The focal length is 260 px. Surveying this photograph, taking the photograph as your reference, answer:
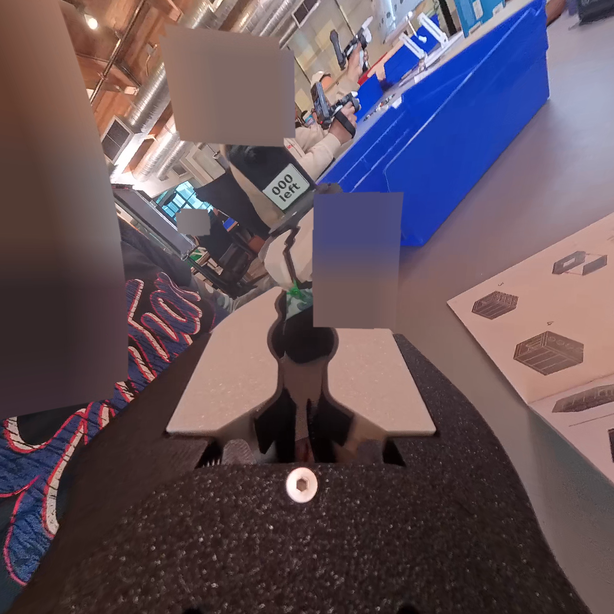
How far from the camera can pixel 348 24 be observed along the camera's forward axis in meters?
4.590

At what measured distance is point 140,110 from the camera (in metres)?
3.928

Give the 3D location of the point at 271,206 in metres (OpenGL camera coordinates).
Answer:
(-0.155, 0.437, -1.123)

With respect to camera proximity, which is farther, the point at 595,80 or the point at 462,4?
the point at 462,4

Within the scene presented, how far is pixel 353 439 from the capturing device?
7.1 centimetres

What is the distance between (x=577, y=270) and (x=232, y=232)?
4352 mm

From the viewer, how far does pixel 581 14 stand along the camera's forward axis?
0.396m

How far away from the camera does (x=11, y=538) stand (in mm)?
128

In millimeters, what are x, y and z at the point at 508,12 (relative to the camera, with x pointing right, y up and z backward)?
(415, 606, -530)

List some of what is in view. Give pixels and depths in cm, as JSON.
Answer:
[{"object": "small green sprig", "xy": [294, 294], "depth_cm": 15.5}, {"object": "blue bin", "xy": [448, 159], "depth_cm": 27.4}]

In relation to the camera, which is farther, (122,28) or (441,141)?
(122,28)

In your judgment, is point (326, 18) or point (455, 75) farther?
point (326, 18)

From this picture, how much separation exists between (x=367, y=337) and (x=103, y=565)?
0.082 m

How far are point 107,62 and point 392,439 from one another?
18.673ft

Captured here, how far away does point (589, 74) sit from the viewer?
0.993ft

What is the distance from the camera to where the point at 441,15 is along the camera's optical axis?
3819 mm

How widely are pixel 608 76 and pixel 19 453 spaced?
596 mm

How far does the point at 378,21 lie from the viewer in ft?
3.347
